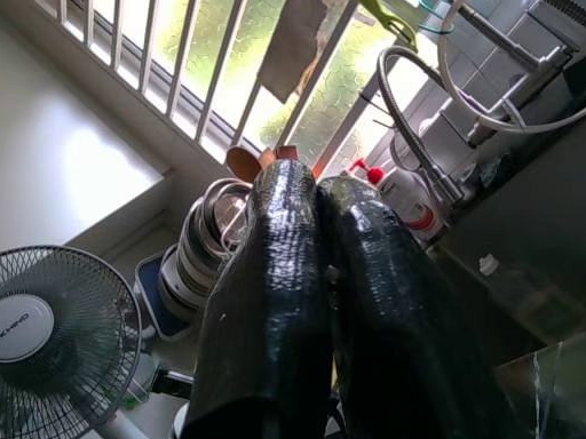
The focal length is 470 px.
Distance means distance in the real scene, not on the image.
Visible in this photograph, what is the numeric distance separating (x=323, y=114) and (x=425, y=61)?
320mm

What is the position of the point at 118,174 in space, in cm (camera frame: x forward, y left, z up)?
(122.2, 46.6, 12.2)

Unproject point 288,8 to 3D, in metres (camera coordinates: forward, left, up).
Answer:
(0.815, 0.007, 0.386)

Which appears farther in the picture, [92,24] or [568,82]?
[92,24]

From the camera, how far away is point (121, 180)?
4.007ft

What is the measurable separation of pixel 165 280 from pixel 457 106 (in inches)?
29.26

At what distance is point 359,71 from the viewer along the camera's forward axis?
87.9 centimetres

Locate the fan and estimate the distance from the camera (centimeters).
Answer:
(15, 341), 78.4 centimeters

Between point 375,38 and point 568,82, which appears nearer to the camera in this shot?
point 568,82

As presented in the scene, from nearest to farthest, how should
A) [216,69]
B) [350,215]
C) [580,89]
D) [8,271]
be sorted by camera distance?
[350,215] → [580,89] → [8,271] → [216,69]

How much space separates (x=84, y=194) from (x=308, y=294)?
123.5cm

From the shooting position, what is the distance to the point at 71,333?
81.6cm

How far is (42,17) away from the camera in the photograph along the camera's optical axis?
115.3 cm

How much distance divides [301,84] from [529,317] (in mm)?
578

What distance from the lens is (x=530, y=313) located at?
2.341 feet

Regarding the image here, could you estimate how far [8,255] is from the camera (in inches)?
31.64

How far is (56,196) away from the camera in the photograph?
45.14 inches

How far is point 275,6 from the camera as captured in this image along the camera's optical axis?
2.854ft
